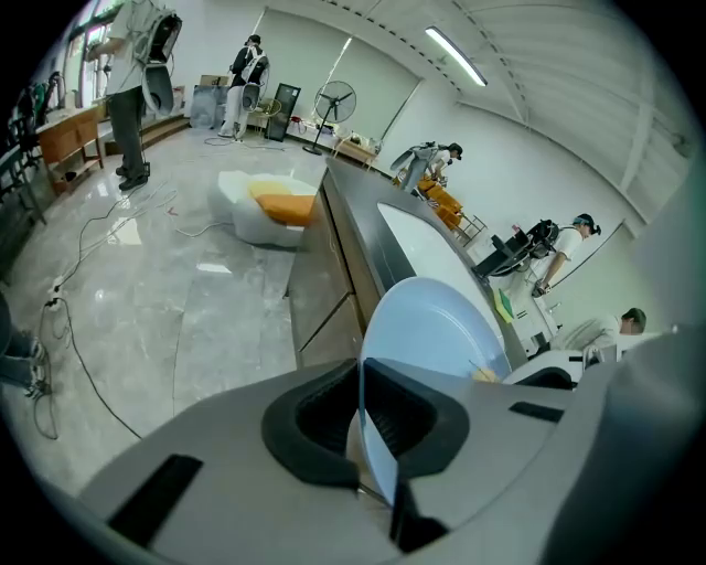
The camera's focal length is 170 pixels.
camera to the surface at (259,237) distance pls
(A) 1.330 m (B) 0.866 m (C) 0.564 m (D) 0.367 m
B
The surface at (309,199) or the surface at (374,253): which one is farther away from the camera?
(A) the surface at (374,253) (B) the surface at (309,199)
B
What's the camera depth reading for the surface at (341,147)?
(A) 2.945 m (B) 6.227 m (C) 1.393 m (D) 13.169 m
A
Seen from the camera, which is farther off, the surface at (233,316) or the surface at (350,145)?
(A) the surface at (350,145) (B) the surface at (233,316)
A
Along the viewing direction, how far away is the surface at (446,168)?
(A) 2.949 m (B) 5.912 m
A
